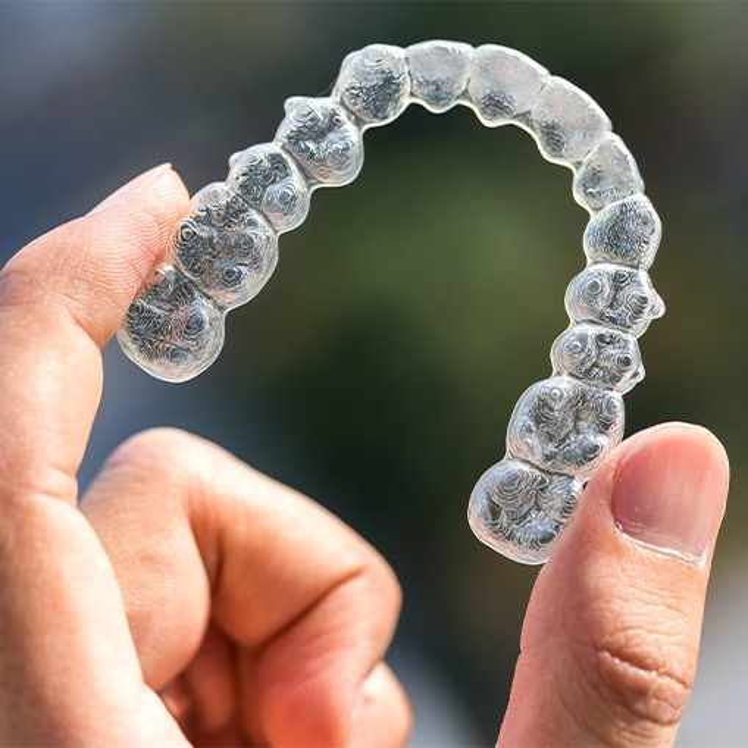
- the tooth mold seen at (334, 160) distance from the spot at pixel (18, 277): 4.1 centimetres
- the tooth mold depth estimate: 17.7 centimetres
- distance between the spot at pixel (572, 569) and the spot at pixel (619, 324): 3.4 centimetres
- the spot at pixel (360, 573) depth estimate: 22.1 centimetres
